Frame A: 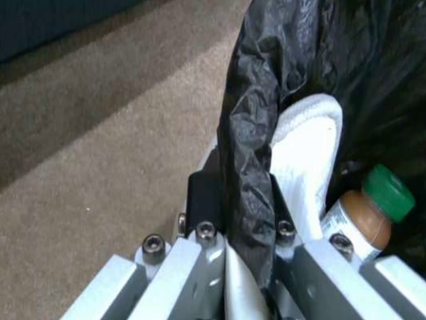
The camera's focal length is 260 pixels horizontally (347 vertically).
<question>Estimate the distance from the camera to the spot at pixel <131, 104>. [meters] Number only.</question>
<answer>0.475</answer>
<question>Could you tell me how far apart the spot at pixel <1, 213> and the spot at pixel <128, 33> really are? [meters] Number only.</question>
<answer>0.329</answer>
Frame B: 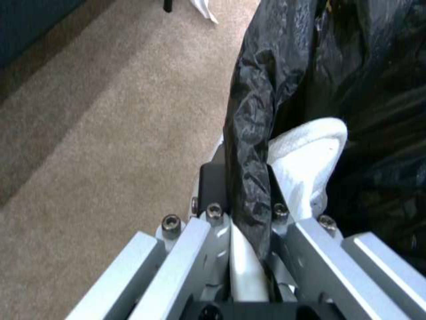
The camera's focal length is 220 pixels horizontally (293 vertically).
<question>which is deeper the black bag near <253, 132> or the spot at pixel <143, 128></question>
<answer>spot at pixel <143, 128></answer>
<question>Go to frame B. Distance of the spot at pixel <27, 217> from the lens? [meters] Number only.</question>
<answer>0.365</answer>
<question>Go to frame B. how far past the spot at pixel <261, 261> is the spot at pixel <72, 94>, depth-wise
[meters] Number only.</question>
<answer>0.372</answer>
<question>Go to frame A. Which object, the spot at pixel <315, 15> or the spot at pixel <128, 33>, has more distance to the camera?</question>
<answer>spot at pixel <128, 33></answer>
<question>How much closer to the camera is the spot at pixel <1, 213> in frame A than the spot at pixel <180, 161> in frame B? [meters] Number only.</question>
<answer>0.135</answer>
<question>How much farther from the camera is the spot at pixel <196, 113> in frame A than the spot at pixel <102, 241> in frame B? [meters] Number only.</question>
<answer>0.134</answer>
